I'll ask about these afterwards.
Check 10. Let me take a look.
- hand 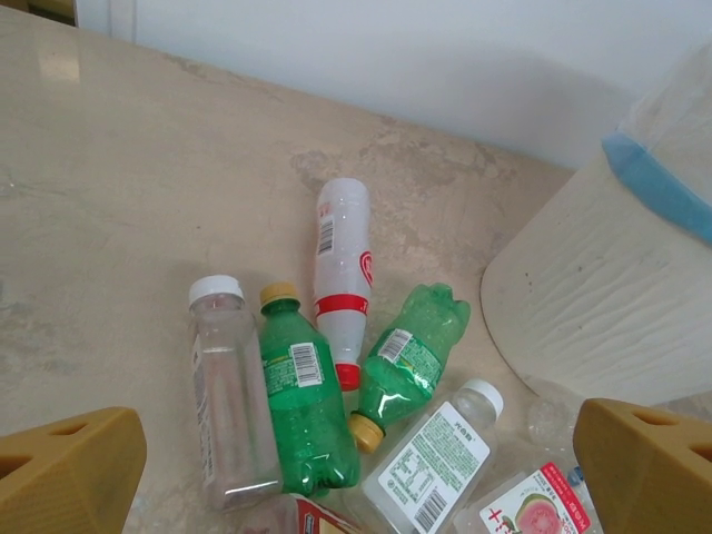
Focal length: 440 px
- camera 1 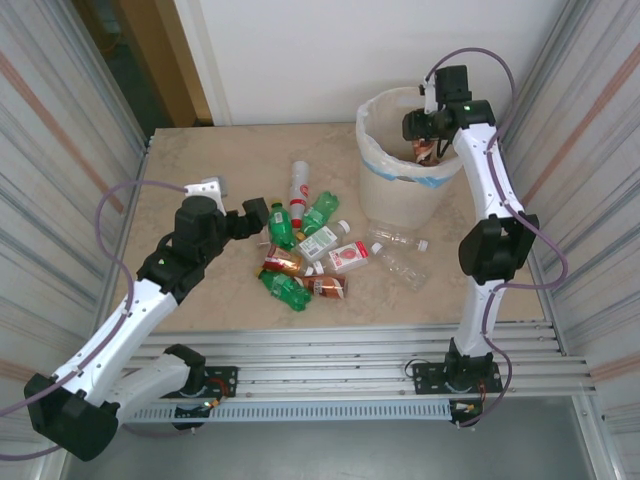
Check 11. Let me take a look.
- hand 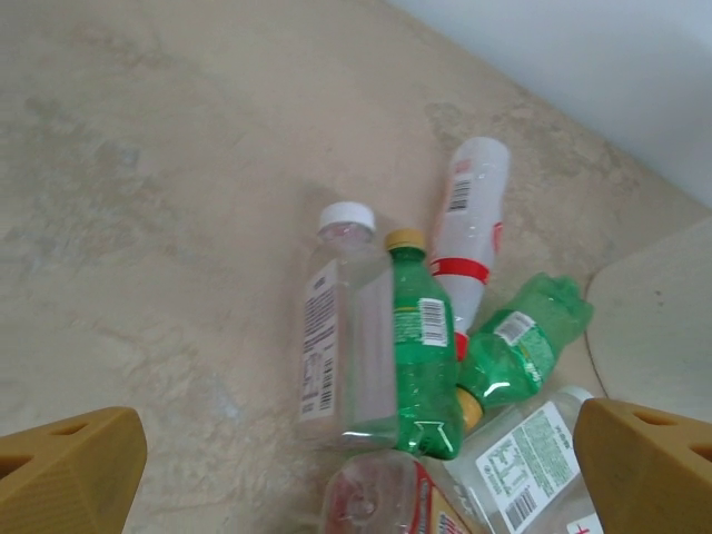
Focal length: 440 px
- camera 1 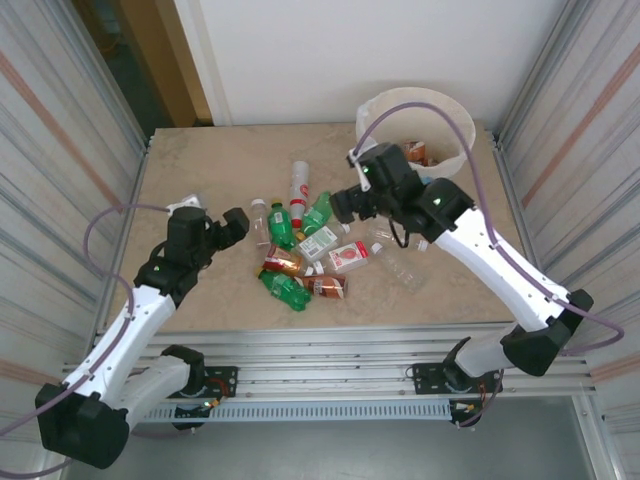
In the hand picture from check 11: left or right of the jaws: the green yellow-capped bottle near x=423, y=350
Right.
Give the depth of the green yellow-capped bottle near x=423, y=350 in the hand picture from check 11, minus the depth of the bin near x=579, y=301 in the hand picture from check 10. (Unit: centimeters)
-10.3 cm.
